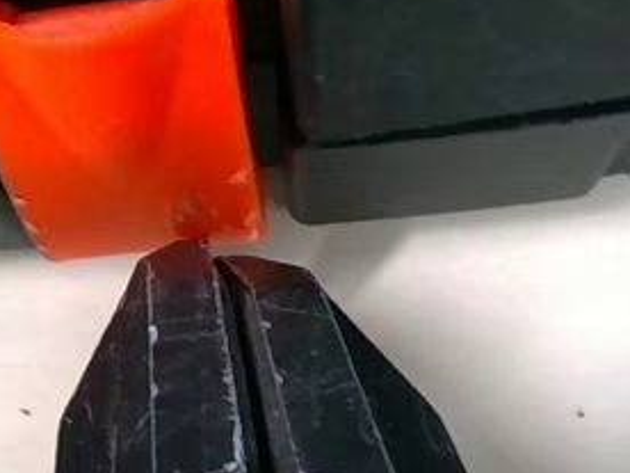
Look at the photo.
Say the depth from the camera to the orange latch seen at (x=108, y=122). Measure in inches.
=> Looks like 3.5 inches.
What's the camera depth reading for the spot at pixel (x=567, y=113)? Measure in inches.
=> Its depth is about 3.7 inches.
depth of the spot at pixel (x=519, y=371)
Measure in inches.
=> Approximately 4.4 inches.
